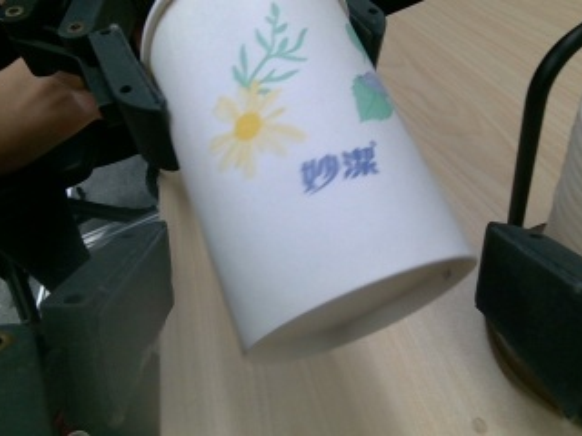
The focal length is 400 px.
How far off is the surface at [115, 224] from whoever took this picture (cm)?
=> The camera is 139.7 centimeters from the surface at [115, 224].
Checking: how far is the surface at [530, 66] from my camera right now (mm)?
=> Maybe 321 millimeters.
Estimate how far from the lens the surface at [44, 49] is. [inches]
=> Approximately 4.0 inches.
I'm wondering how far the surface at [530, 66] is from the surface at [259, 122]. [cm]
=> About 34.0 centimeters apart.
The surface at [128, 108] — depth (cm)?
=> 8.1 centimeters.
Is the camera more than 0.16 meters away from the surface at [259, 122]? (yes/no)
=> no
